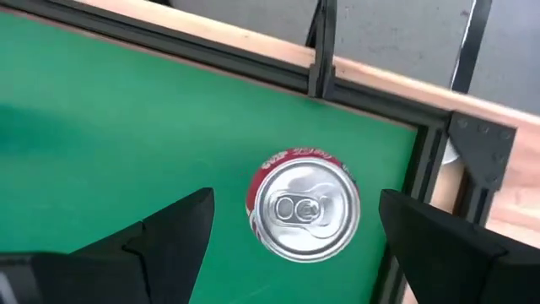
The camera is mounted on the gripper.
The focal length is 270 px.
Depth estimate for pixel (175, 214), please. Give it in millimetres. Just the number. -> 79
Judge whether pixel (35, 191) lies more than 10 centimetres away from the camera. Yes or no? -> Yes
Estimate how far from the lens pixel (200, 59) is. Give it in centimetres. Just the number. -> 26.9
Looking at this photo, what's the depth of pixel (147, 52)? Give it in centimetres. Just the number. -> 27.8
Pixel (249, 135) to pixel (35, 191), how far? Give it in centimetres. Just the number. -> 21.6
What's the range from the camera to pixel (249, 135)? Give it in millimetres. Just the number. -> 274
